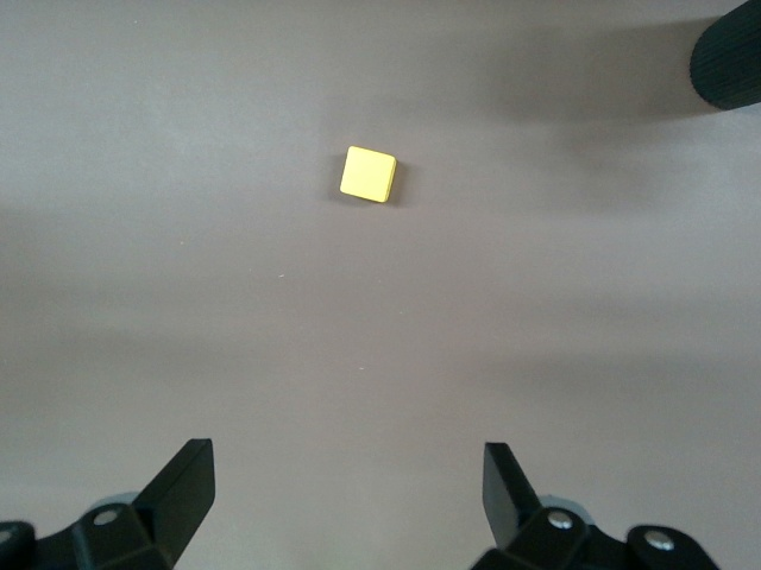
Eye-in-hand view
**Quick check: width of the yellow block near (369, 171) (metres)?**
~0.051 m.

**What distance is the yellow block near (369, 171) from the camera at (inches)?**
~19.2 in.

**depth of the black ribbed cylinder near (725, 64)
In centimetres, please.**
~43.2 cm.

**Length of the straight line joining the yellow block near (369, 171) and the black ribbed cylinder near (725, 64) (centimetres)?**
~35.5 cm.

